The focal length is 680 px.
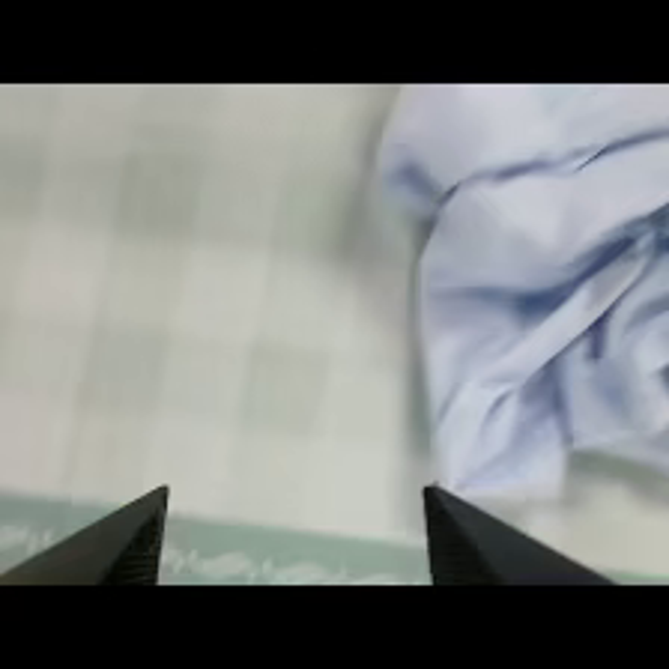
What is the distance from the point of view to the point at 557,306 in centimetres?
31.7

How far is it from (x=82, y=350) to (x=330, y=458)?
12.8cm

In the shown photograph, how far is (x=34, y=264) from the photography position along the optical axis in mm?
332

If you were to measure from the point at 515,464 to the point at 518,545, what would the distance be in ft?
0.54

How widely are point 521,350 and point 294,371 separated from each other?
0.342 ft

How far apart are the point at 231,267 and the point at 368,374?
8.3cm

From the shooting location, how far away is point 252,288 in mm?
325

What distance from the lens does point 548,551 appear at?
149 millimetres

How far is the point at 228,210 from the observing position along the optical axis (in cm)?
32.7

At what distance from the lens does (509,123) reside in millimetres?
317

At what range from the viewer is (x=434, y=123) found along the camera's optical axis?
31.9cm

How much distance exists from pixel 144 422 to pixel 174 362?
31mm

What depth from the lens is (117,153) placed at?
0.33 metres

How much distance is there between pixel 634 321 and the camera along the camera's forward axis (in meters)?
0.31

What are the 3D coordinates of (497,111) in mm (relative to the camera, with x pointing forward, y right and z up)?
(317, 96, 120)

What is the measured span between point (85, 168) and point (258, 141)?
3.35 inches

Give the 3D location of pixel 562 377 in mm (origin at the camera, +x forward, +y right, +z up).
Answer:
(314, 125, -3)

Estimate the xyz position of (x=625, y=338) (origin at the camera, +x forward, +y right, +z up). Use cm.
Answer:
(31.0, 15.1, 1.5)
